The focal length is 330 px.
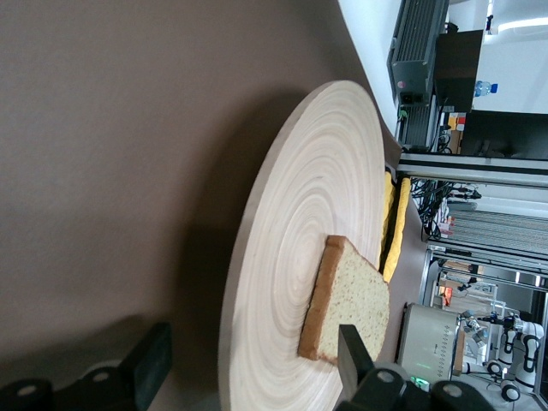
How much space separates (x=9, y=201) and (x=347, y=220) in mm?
287

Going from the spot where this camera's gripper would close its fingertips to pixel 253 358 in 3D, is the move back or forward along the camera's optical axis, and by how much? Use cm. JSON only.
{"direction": "forward", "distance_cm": 4.3}

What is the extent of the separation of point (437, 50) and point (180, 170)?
62.6 cm

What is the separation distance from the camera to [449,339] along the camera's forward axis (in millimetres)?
1111

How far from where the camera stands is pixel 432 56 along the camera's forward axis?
1.888 ft

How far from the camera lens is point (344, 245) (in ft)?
1.02

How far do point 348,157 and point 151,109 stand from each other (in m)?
0.20

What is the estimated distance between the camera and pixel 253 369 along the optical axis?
0.21m

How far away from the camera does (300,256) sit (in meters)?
0.27

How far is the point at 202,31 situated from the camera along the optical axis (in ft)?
0.54

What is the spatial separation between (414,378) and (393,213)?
858 mm

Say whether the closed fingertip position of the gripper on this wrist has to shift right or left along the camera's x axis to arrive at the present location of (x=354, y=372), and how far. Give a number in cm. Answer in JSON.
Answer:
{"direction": "right", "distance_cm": 3.8}

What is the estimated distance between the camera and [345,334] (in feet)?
0.46

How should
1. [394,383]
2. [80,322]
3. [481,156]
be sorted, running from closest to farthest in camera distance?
[394,383] < [80,322] < [481,156]

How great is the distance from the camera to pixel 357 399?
9.4 cm

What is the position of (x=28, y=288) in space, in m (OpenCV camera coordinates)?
(-0.085, 0.027, 0.112)

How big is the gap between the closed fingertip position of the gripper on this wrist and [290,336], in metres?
0.12

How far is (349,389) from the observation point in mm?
128

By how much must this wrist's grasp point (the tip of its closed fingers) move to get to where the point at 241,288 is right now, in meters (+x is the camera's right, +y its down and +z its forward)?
(-0.006, -0.025, -0.007)

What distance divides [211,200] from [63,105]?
9.0 centimetres

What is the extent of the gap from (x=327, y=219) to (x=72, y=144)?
224mm

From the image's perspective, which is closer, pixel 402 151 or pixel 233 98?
pixel 233 98

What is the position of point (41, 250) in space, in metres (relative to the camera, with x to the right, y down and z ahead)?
(-0.081, 0.014, 0.114)

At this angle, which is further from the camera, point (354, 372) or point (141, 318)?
point (141, 318)

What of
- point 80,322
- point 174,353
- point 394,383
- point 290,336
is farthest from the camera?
point 290,336

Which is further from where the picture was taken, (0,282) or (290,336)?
(290,336)

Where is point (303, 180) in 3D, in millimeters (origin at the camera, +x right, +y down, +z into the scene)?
(20, -21, 245)
